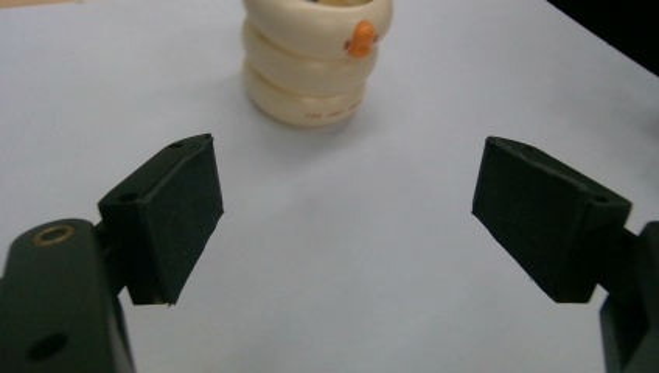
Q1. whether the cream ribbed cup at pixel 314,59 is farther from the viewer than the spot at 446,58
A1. no

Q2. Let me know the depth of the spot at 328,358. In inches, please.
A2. 7.3 in

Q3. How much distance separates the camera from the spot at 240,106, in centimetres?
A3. 27.4 cm

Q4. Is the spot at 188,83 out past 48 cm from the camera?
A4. no

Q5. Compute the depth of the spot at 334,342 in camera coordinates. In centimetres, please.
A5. 18.9 cm

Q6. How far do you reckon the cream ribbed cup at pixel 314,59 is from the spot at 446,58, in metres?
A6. 0.217 m

